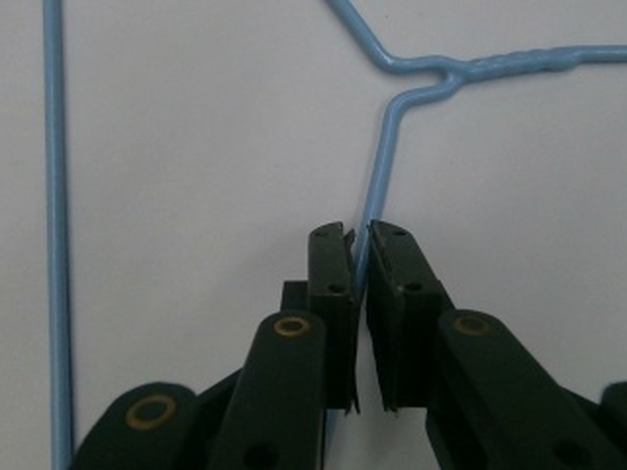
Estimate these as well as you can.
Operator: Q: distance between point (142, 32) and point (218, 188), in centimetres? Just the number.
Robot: 6
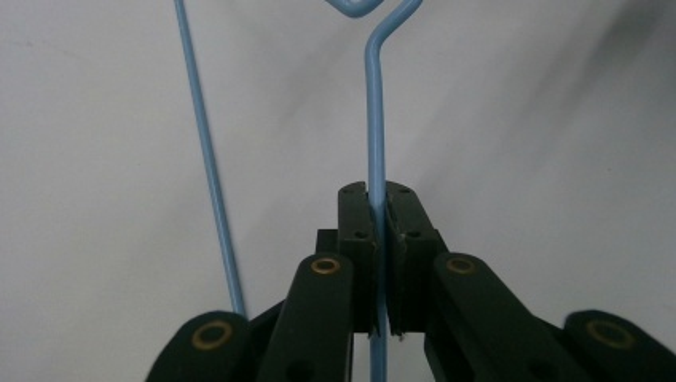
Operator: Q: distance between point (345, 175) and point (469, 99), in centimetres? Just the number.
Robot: 6
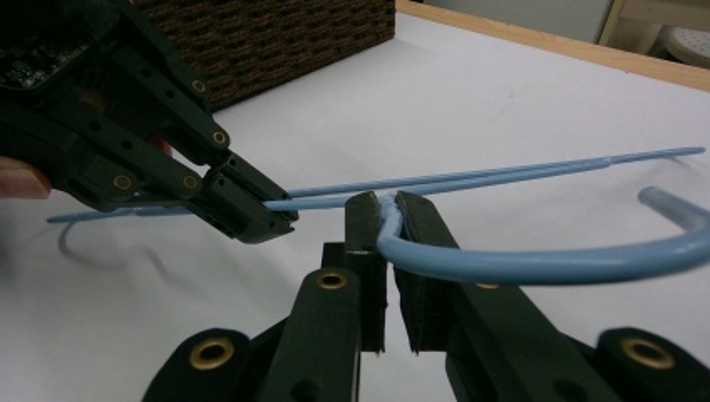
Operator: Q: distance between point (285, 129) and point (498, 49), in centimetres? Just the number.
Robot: 23
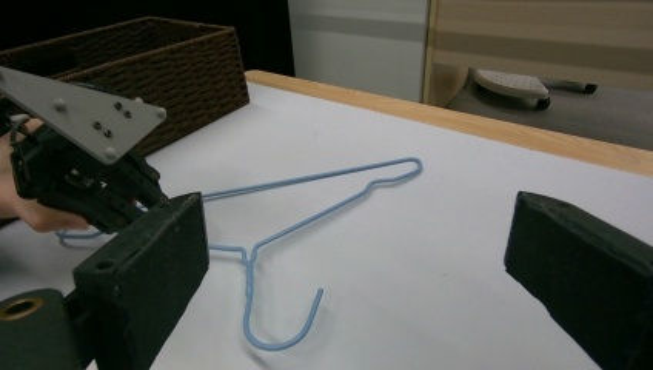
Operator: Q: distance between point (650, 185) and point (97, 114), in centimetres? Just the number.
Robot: 47
